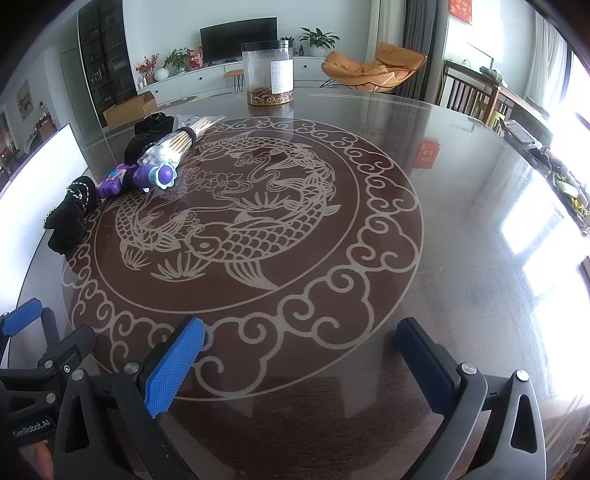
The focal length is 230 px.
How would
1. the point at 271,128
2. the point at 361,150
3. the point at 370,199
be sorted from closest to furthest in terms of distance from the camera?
the point at 370,199 → the point at 361,150 → the point at 271,128

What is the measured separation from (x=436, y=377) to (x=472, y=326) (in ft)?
0.241

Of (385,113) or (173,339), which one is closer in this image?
(173,339)

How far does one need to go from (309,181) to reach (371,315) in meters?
0.120

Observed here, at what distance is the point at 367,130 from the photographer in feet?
0.844

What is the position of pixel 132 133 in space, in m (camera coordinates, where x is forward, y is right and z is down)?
(0.311, -0.326, -0.234)

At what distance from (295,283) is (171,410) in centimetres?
10.2

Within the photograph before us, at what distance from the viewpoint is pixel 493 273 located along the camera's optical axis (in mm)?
131

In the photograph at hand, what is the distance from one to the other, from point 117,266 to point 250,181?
0.132 metres

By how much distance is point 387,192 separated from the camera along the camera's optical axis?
0.589 feet

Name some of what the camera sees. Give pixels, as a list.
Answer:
- clear jar (267, 73)

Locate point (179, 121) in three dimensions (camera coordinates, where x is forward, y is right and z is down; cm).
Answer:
(22.4, -15.1, -16.7)

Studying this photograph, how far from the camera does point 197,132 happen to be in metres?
0.224

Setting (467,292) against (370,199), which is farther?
(370,199)

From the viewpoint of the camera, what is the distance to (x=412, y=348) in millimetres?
89

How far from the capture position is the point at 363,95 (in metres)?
0.378

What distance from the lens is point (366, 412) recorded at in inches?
3.41

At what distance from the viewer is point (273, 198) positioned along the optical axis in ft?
0.566
